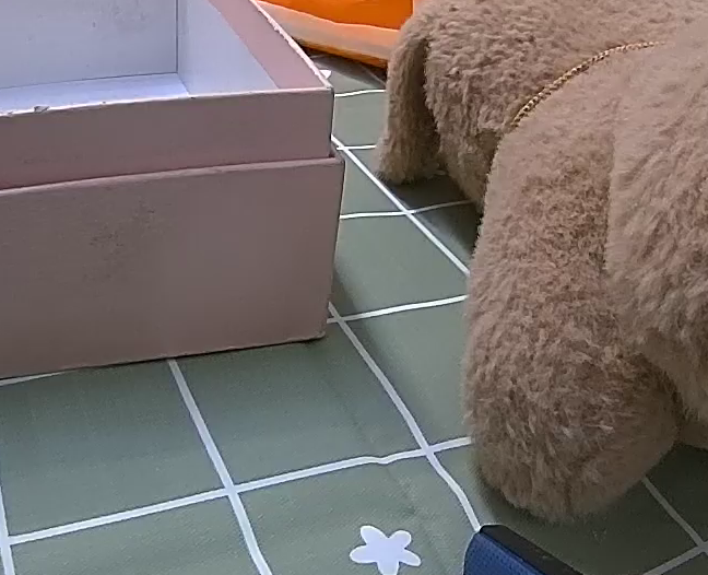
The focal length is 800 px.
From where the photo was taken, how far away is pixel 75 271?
6.96 inches

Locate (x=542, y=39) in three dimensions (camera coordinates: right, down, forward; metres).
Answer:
(0.052, -0.065, 0.207)

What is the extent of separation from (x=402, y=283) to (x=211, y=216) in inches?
2.99

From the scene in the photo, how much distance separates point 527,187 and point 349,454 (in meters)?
0.070

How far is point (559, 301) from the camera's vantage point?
152mm

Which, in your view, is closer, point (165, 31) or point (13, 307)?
point (13, 307)

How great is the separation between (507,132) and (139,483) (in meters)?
0.128

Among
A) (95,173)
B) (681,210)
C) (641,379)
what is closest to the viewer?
(681,210)

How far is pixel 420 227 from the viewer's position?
0.270 meters

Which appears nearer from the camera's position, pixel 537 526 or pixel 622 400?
pixel 622 400

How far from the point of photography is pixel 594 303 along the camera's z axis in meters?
0.150

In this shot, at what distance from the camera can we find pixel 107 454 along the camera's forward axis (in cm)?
17.0

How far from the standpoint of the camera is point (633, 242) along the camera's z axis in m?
0.126

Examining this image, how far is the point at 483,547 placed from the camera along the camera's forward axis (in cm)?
13.9

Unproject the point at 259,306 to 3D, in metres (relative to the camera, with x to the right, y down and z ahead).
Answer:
(-0.023, 0.005, 0.200)

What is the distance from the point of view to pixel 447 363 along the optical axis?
211 mm

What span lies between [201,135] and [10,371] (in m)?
0.075

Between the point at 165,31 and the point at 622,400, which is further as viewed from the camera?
the point at 165,31

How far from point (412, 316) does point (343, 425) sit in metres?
0.049

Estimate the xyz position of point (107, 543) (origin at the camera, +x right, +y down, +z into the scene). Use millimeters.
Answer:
(-48, 51, 150)

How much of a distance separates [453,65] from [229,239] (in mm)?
91

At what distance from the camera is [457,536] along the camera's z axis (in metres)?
0.165

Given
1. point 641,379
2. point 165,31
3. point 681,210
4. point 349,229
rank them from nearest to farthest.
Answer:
1. point 681,210
2. point 641,379
3. point 349,229
4. point 165,31
